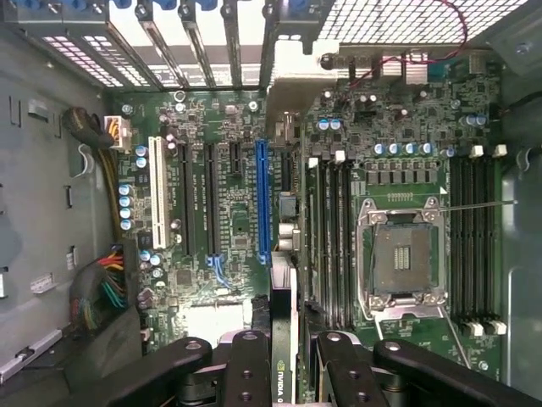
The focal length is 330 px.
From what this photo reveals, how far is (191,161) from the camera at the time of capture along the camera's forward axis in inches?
10.56

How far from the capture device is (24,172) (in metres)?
0.168

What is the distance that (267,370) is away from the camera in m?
0.086

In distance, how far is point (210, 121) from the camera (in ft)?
0.883

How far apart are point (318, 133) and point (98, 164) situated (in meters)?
0.172

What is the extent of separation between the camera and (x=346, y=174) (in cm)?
27.2

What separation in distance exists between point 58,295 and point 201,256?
10.5 cm

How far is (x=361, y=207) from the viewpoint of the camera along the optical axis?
10.98 inches

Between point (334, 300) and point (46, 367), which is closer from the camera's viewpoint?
point (46, 367)

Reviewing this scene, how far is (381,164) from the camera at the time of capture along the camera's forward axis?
0.911 feet

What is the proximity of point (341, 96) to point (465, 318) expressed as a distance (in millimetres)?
215

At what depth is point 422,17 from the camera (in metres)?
0.201

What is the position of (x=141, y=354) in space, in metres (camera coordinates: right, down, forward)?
(-0.098, 0.111, 0.251)

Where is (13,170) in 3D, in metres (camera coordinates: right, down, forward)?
(-0.125, -0.018, 0.160)

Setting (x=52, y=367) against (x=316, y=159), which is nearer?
(x=52, y=367)

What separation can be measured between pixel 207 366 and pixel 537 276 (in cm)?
27.8
